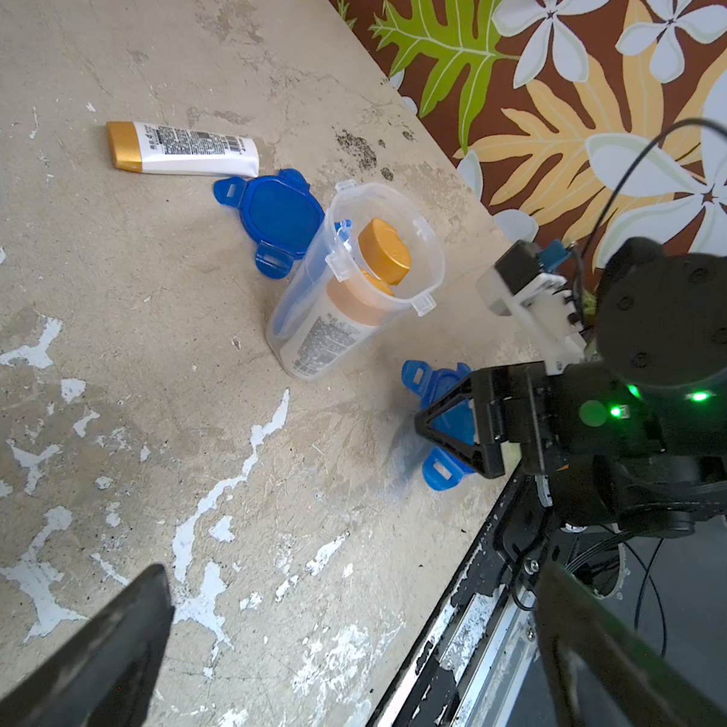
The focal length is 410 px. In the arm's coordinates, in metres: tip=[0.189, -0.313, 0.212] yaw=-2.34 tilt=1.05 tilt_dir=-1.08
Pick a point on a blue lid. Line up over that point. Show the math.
Blue lid: at (282, 215)
Where the gripper would land: (200, 595)
Gap right in the image ≈ 0.021 m
Gap up in the image ≈ 0.297 m
Image right, in the arm's axes = (cos(yaw), sin(yaw)) = (cos(-2.34), sin(-2.34)) = (-0.696, -0.718)
Image up, in the arm's axes = (-sin(yaw), cos(yaw)) = (0.718, -0.696)
Move = gap right × image right + gap up × image up = 0.021 × (-0.696, -0.718) + 0.297 × (0.718, -0.696) = (0.199, -0.222) m
Goal = tip + move = (0.189, -0.313) + (0.199, -0.222) = (0.388, -0.535) m
Length of the move = √(0.199² + (-0.222)²) = 0.298 m
Lined up already (within 0.02 m)? 0.298 ≥ 0.02, so no
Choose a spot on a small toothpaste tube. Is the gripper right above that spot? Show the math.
Small toothpaste tube: at (149, 147)
Where the gripper would land: (200, 595)
Gap right in the image ≈ -0.096 m
Gap up in the image ≈ 0.294 m
Image right, in the arm's axes = (cos(yaw), sin(yaw)) = (cos(-2.34), sin(-2.34)) = (-0.696, -0.718)
Image up, in the arm's axes = (-sin(yaw), cos(yaw)) = (0.718, -0.696)
Move = gap right × image right + gap up × image up = -0.096 × (-0.696, -0.718) + 0.294 × (0.718, -0.696) = (0.278, -0.136) m
Goal = tip + move = (0.189, -0.313) + (0.278, -0.136) = (0.467, -0.449) m
Length of the move = √(0.278² + (-0.136)²) = 0.309 m
Lined up (within 0.02 m)? 0.309 ≥ 0.02, so no
